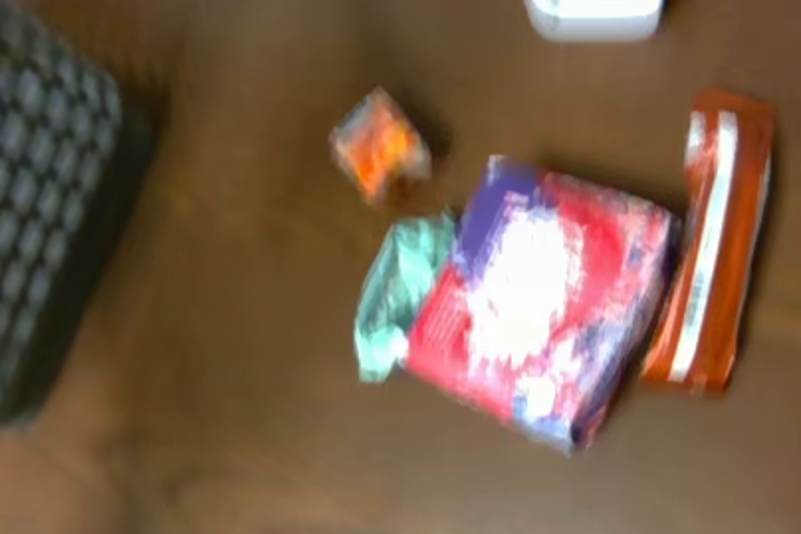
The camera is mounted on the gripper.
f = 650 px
Prompt: Tell me the actual length of the green packet.
A: 4 inches B: 7 inches
Response: A

Prompt: Can you tell how far the package near (x=690, y=356) is from the camera?
A: 13 inches B: 9 inches
Response: A

Prompt: How much is the distance from the package near (x=690, y=356) to the green packet near (x=417, y=247)?
A: 7 inches B: 14 inches
Response: A

